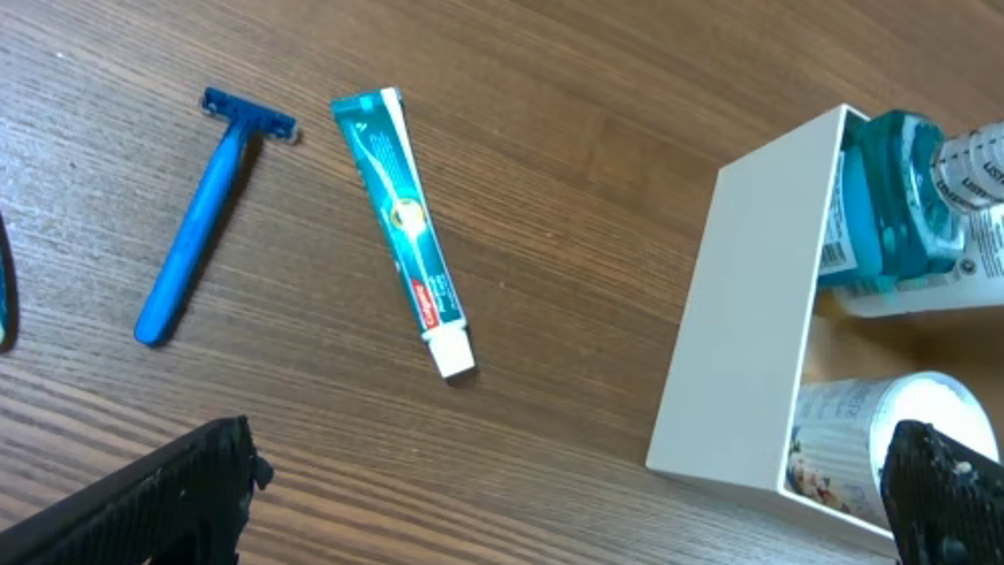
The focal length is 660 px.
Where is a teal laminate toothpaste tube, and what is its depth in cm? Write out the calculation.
Location: (371, 114)
Edge pixels: (363, 94), (447, 377)
Size in pixels = sqrt((447 - 363)**2 + (377 - 94)**2) = 295 px
Actual size ~ 14.2 cm
Depth = focal length * actual size / size in pixels = 660 * 14.2 / 295 = 31.8 cm
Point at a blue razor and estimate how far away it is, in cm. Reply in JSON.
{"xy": [254, 118], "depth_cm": 29.5}
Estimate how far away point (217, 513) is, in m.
0.086
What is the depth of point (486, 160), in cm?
34.8
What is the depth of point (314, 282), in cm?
29.9
